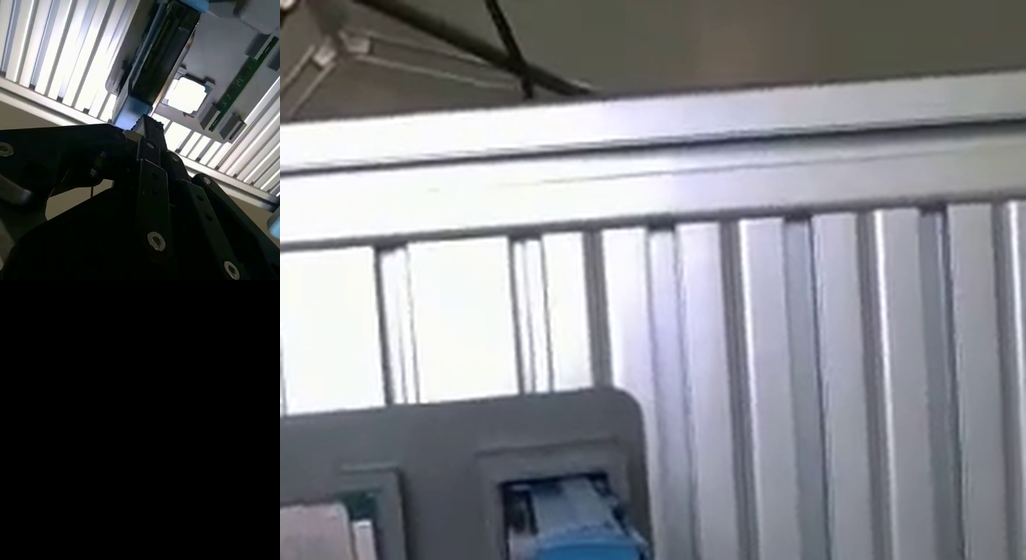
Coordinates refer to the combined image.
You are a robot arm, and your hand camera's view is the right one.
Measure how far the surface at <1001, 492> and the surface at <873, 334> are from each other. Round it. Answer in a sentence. A string stretched from the surface at <1001, 492> to the surface at <873, 334> would measure 6 cm.
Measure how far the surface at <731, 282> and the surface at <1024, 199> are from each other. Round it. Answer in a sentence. A string stretched from the surface at <731, 282> to the surface at <1024, 199> would measure 9 cm.
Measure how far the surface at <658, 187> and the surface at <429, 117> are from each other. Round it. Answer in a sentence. A string stretched from the surface at <658, 187> to the surface at <429, 117> would measure 7 cm.
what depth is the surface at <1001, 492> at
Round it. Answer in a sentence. The distance from the camera to the surface at <1001, 492> is 35 cm.
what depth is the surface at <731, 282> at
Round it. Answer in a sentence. From where the picture was taken, the surface at <731, 282> is about 35 cm away.
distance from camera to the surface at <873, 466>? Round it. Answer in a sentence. The range from the camera to the surface at <873, 466> is 35 cm.
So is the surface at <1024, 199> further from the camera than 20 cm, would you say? Yes.
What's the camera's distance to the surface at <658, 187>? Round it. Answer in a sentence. From where the picture was taken, the surface at <658, 187> is about 34 cm away.
